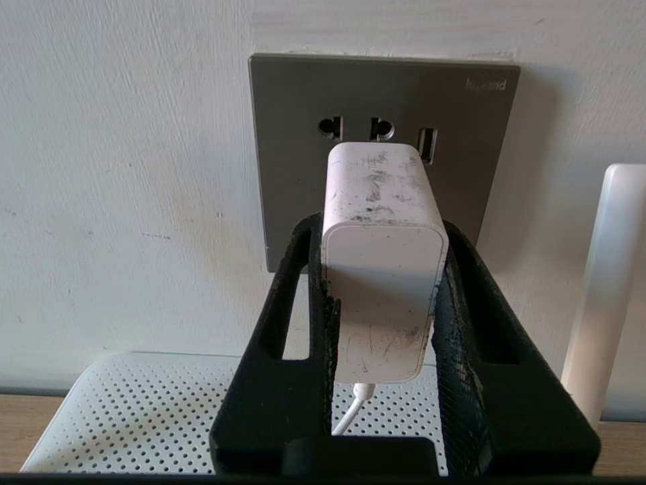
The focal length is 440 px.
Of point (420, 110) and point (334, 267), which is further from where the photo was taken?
point (420, 110)

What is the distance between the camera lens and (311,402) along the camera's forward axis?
7.4 centimetres

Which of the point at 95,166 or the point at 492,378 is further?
the point at 95,166

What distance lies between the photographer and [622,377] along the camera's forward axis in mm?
228

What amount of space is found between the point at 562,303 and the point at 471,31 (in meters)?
0.133

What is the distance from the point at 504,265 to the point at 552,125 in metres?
0.064

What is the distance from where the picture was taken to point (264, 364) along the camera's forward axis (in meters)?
0.080

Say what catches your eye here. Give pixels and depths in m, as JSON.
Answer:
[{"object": "adapter", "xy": [382, 256], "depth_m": 0.102}, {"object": "router", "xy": [163, 411], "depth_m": 0.219}, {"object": "wall socket", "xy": [284, 148], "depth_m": 0.166}]

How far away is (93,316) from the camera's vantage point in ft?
0.777

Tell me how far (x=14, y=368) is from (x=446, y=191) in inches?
10.55

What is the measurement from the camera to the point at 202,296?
8.76 inches

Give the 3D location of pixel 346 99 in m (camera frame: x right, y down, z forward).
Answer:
(0.009, -0.051, 0.155)

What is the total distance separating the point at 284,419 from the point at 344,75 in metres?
0.118

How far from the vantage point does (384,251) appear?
0.331ft

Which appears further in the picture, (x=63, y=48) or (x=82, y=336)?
(x=82, y=336)

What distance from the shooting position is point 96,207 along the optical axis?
0.198 metres

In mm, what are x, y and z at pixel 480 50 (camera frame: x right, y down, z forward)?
(56, -68, 153)

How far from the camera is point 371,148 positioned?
0.133 m
